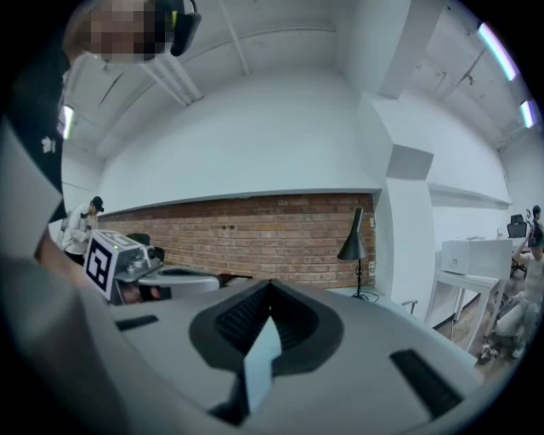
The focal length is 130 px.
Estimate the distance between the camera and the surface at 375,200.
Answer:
roughly 76.4 cm
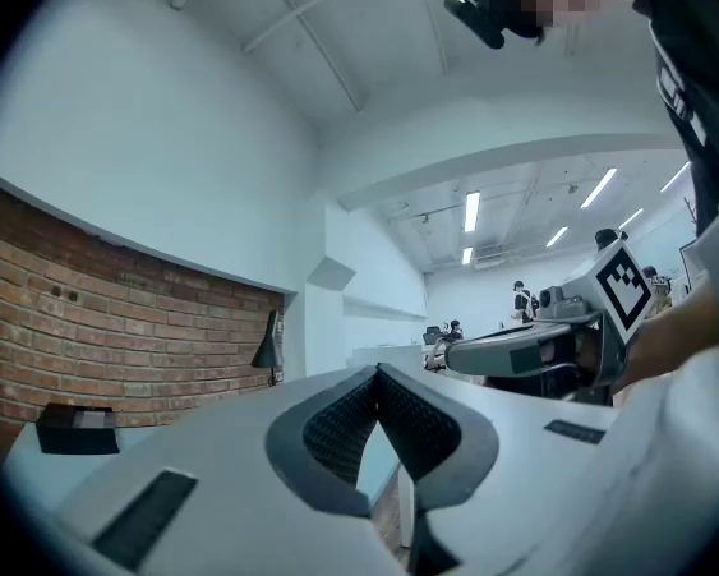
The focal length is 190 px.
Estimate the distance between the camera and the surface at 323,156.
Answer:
roughly 150.7 cm
